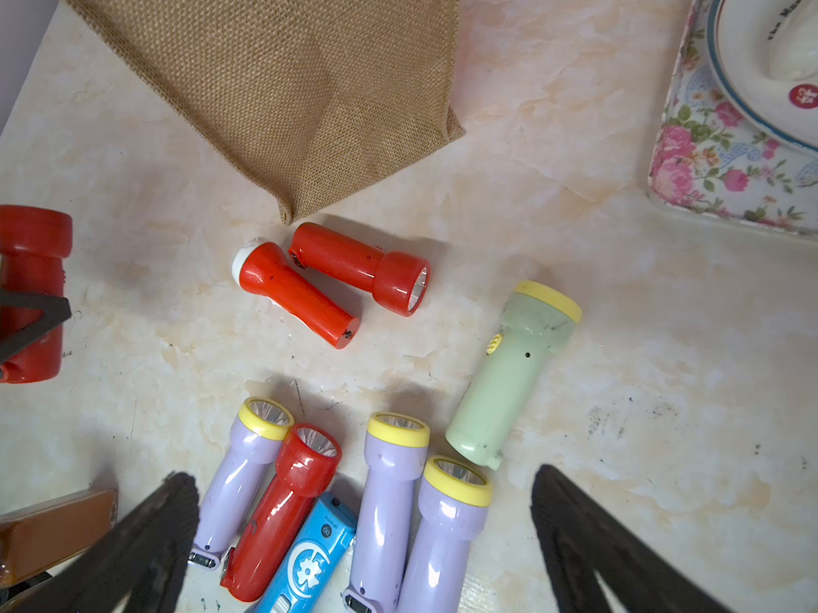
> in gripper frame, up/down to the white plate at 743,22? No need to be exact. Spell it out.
up by fourteen centimetres
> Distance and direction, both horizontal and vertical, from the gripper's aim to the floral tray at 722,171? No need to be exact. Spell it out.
right by twenty-six centimetres / up by five centimetres
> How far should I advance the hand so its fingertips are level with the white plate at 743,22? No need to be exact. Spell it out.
twenty-five centimetres
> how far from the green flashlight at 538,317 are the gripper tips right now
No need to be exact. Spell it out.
eighteen centimetres
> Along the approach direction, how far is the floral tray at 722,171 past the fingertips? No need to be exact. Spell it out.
twenty centimetres
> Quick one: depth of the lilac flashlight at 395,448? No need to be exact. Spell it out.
twenty-four centimetres
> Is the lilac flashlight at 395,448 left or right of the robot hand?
right
